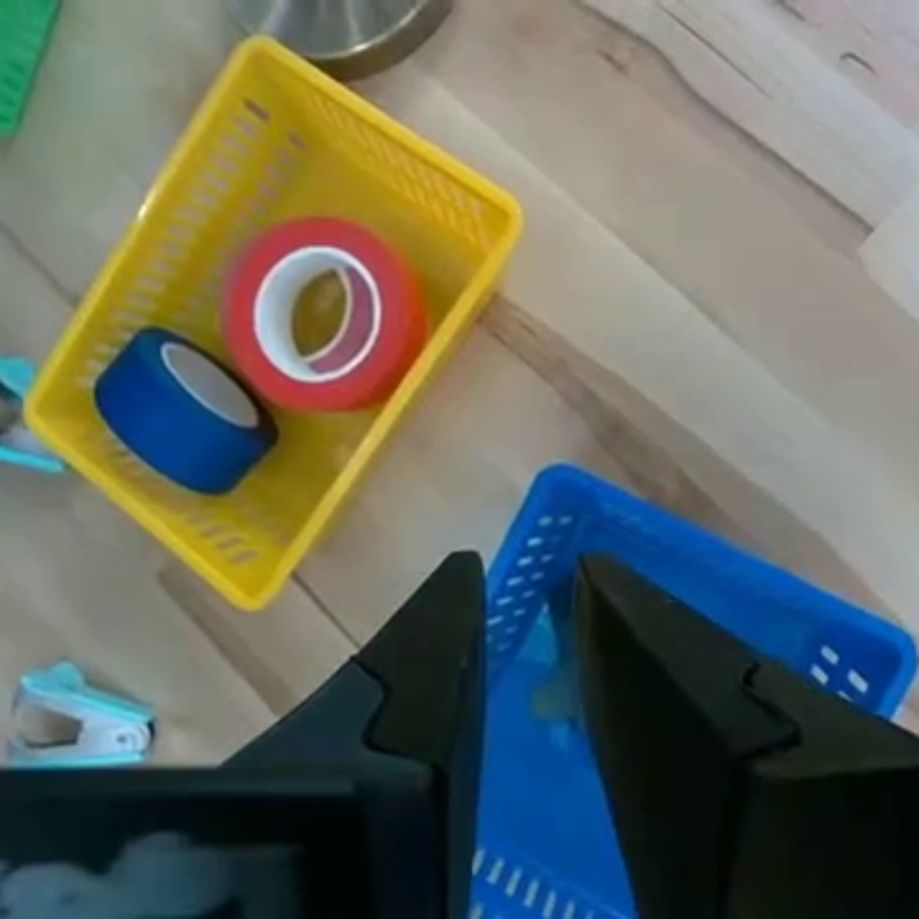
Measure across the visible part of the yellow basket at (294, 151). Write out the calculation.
Physical size ≈ 15.0 cm
Edge pixels: (138, 516), (396, 123)
Apparent size = √((396 - 138)² + (516 - 123)²) = 470 px
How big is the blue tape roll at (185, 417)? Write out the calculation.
Physical size ≈ 5.6 cm
Edge pixels: (119, 358), (249, 469)
Apparent size = √((249 - 119)² + (469 - 358)²) = 171 px
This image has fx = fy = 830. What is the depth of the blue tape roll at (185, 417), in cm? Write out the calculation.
Depth = focal length × physical size / apparent size = 830 × 5.6 / 171 = 27.2 cm
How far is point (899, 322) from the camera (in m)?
0.272
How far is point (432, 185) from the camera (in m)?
0.267
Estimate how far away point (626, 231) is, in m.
0.293
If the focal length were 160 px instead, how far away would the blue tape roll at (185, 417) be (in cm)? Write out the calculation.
Depth = focal length × physical size / apparent size = 160 × 5.6 / 171 = 5.2 cm
